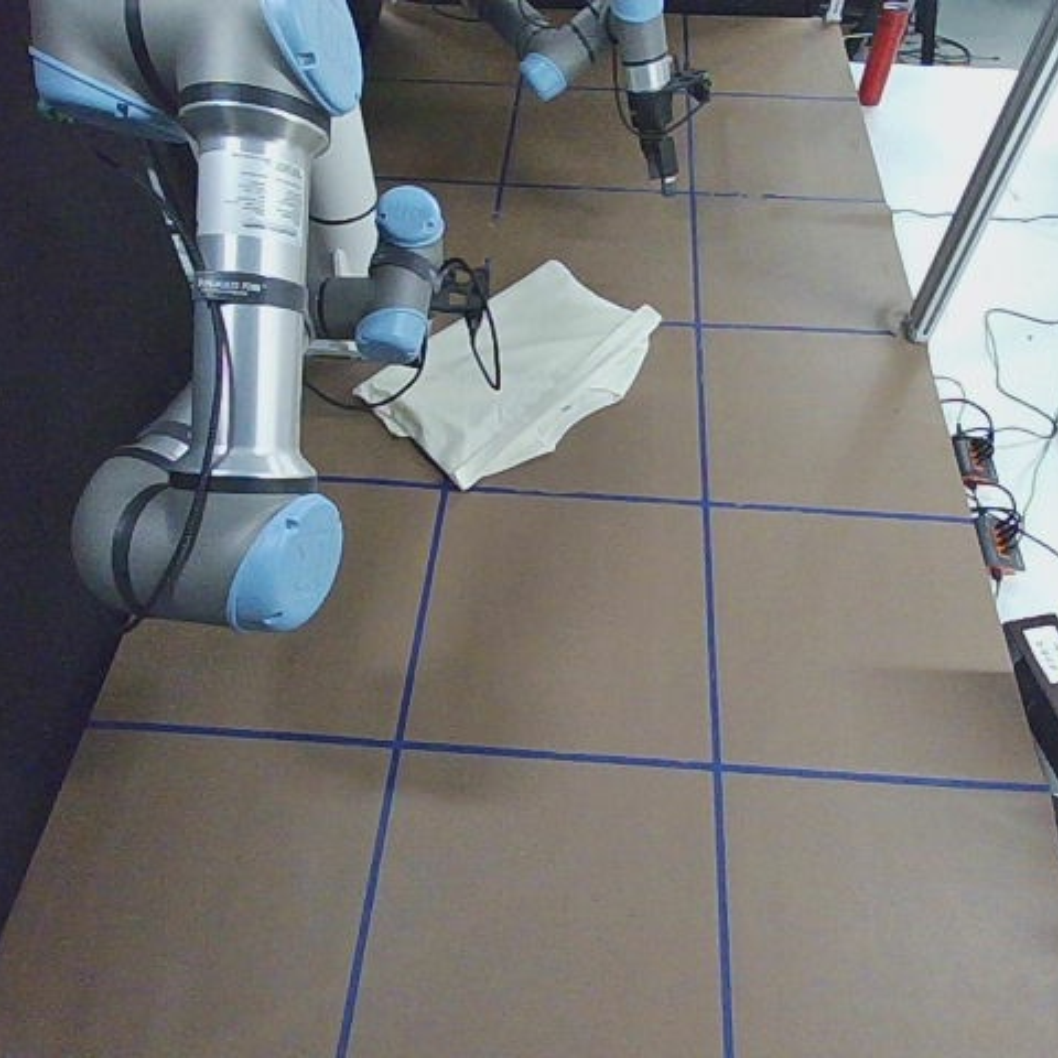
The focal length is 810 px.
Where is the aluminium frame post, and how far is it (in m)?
(1041, 69), 1.046 m
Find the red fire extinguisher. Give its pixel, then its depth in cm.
(887, 36), 195.8 cm
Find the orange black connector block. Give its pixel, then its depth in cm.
(975, 455), 137.4 cm
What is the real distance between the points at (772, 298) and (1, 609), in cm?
128.7
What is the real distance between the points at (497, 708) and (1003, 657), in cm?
68.1
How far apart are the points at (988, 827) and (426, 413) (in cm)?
95.3
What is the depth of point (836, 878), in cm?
93.0
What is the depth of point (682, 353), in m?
1.416
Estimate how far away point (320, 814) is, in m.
0.970
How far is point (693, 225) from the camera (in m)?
1.630
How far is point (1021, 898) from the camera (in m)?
0.917
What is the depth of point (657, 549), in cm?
118.7
